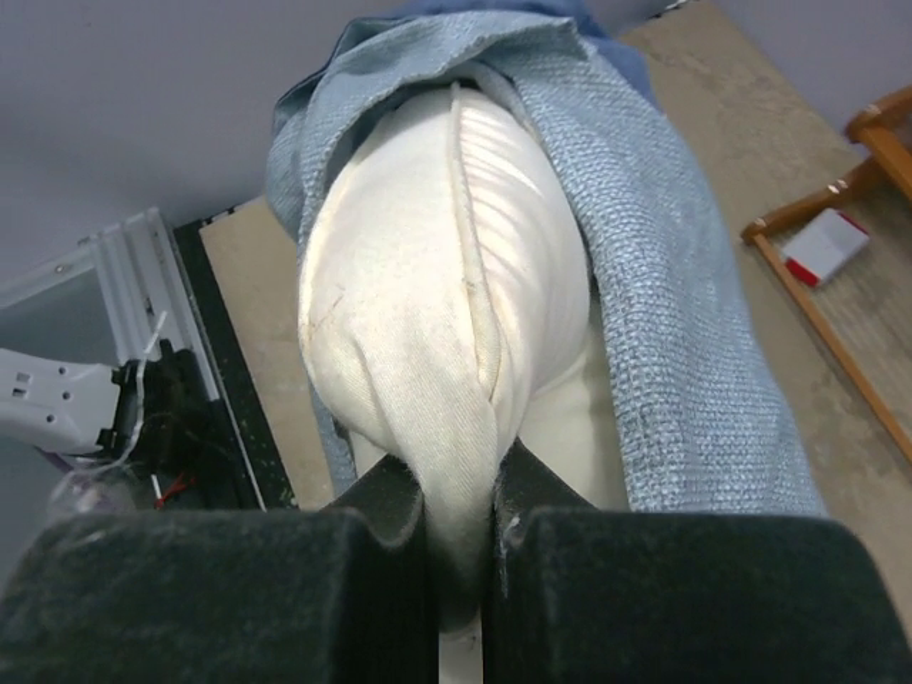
the small white-and-red box estimated length = 3.2 in.
object width the small white-and-red box = 2.0 in.
the small white-and-red box depth (from camera) = 21.9 in.
